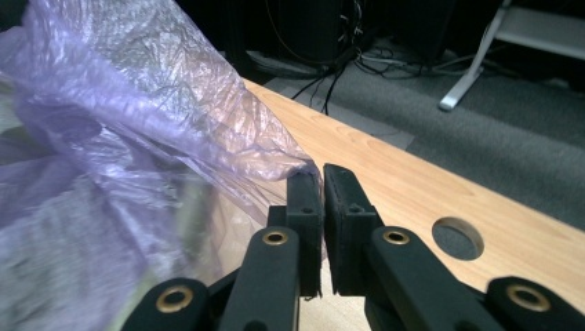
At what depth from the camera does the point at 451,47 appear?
176.7 centimetres

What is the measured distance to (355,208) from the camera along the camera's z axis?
0.257 ft

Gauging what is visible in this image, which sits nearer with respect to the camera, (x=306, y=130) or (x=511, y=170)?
(x=306, y=130)

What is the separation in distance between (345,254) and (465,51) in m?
2.037

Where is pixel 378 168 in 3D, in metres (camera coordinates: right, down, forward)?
(0.106, 0.004, 0.367)

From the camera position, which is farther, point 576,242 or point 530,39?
point 530,39

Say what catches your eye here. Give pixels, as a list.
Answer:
- bag film [138,104]

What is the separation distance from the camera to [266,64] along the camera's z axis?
5.480ft

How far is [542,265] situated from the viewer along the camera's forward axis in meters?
0.283

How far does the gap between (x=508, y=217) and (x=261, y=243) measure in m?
0.351

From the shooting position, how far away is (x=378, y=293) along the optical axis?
6.6 cm

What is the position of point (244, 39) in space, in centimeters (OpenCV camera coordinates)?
(-23.8, -64.1, 151.9)

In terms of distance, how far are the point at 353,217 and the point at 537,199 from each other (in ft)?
4.632

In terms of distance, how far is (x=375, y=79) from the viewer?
1711 mm

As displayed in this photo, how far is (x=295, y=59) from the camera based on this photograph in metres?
1.620

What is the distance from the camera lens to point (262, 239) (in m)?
0.068

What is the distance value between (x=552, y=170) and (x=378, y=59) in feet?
3.419

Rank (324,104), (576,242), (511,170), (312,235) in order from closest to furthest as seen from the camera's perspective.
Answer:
(312,235) → (576,242) → (511,170) → (324,104)
